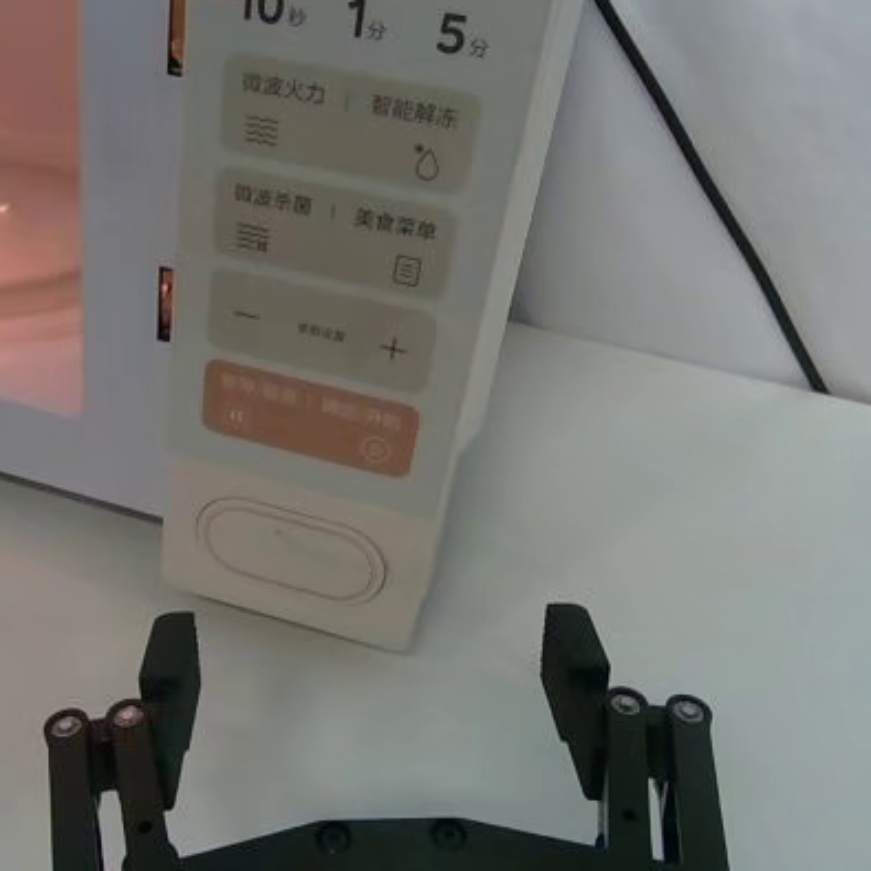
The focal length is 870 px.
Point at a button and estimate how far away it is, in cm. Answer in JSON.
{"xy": [274, 545], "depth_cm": 25.6}
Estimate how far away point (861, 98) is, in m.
0.420
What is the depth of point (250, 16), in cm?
19.2
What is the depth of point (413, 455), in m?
0.231
